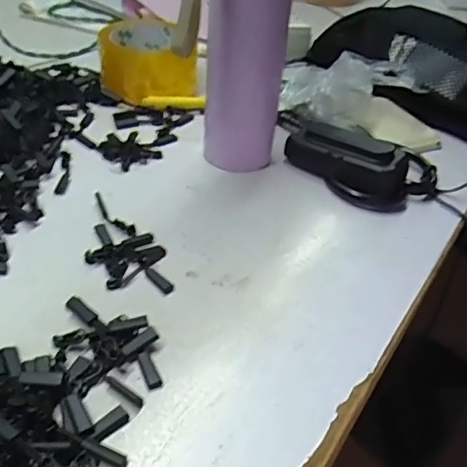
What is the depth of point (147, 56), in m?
0.547
